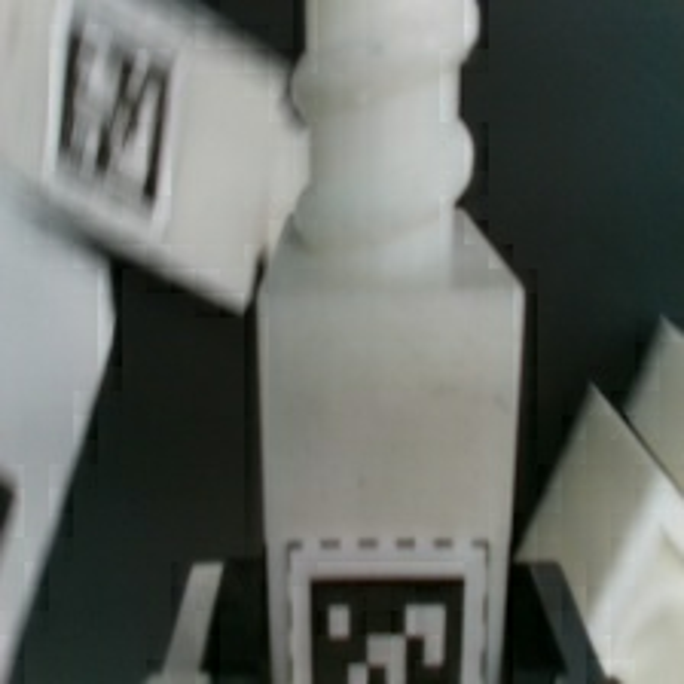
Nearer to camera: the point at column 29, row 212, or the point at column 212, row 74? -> the point at column 212, row 74
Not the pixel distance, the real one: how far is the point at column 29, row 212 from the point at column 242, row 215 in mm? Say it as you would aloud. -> sixty-eight millimetres
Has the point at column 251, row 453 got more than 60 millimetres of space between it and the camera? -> yep
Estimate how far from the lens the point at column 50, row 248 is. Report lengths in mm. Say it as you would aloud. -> one hundred thirty-six millimetres
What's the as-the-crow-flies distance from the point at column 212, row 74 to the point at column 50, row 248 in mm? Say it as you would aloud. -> sixty-five millimetres
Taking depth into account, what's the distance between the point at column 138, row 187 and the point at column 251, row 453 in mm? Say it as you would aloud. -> sixty-two millimetres
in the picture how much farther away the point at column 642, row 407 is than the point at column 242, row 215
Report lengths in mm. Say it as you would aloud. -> thirty-eight millimetres
